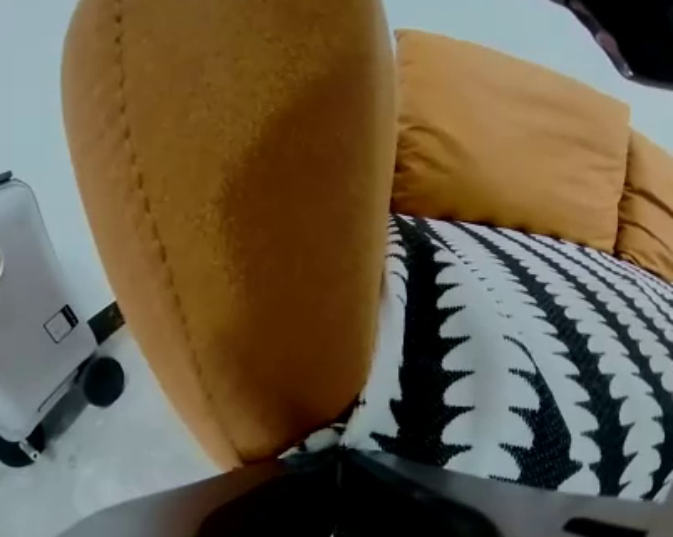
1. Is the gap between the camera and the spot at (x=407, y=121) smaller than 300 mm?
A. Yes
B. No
B
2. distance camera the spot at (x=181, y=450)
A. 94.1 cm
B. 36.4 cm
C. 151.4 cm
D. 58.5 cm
B
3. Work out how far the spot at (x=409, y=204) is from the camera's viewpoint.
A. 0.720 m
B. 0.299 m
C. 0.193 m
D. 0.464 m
D
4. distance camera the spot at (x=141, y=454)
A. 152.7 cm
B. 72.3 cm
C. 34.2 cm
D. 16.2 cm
C
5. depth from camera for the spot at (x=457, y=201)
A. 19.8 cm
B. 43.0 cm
B
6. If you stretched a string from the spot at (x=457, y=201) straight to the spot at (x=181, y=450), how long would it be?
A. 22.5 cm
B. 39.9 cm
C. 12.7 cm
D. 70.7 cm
D
